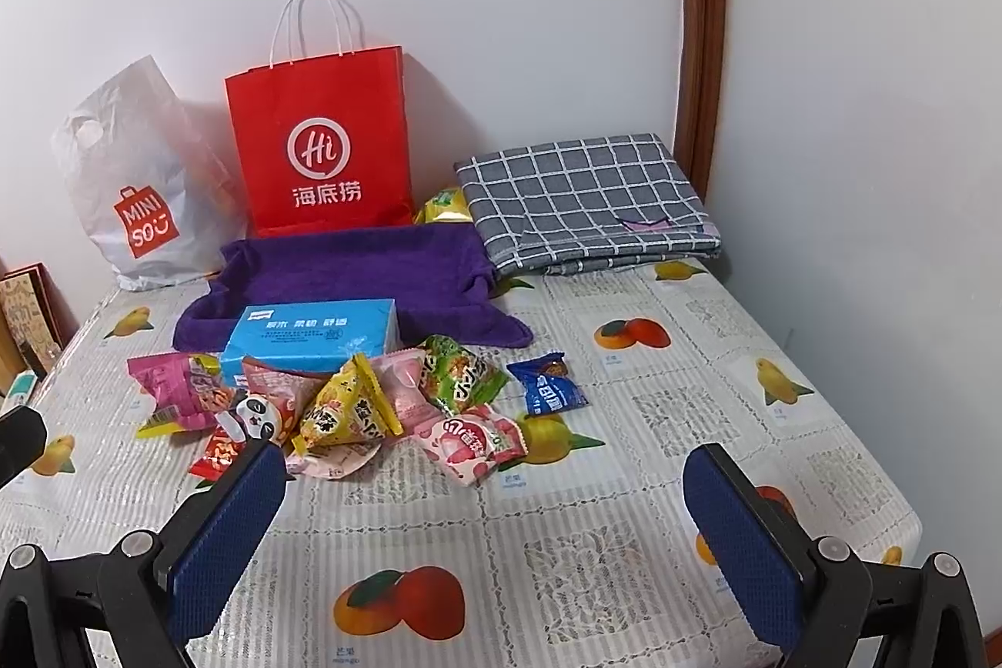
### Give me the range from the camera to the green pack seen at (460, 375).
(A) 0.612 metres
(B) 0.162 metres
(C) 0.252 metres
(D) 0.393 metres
D

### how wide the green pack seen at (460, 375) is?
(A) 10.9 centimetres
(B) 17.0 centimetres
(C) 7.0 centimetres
C

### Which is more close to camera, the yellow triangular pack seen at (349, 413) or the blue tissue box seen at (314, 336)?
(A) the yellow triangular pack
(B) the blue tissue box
A

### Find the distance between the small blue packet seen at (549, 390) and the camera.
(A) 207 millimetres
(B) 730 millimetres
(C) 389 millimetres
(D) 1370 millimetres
C

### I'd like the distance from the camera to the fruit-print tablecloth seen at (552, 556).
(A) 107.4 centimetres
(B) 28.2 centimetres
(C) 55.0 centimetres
B

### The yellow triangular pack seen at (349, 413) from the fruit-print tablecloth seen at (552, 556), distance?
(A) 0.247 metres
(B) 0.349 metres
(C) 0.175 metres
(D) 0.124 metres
C

